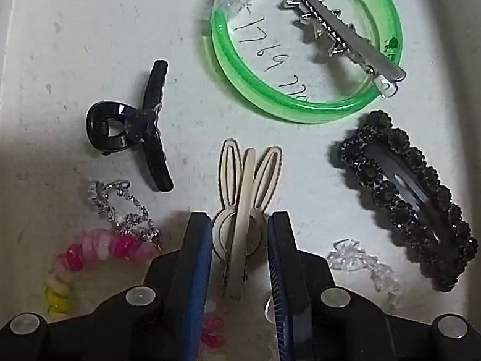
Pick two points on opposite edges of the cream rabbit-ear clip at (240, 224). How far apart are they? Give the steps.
True size ≈ 5.5 cm
Edges: (228, 297), (253, 148)
Size in pixels = √((253 - 228)² + (297 - 148)²) = 151 px
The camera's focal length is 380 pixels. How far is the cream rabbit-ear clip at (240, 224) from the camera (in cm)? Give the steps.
Depth = focal length × true size / size in pixels = 380 × 5.5 / 151 = 13.8 cm
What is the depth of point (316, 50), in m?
0.15
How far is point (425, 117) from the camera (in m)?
0.15
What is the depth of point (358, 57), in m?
0.13
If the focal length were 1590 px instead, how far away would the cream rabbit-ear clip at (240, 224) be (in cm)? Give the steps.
Depth = focal length × true size / size in pixels = 1590 × 5.5 / 151 = 57.9 cm
